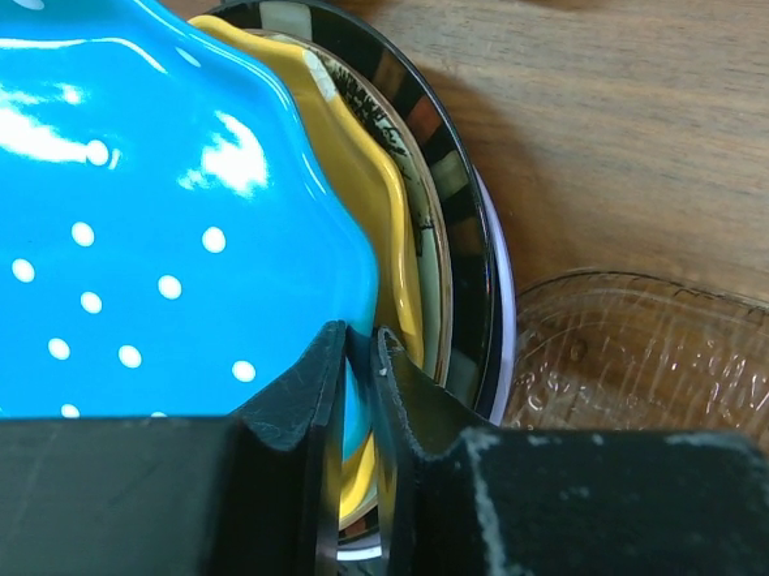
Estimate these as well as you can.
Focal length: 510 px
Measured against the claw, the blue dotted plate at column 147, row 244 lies left.
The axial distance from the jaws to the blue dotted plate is 2.6 centimeters.
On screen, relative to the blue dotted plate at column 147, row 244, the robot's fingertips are lower.
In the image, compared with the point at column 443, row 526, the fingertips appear higher.
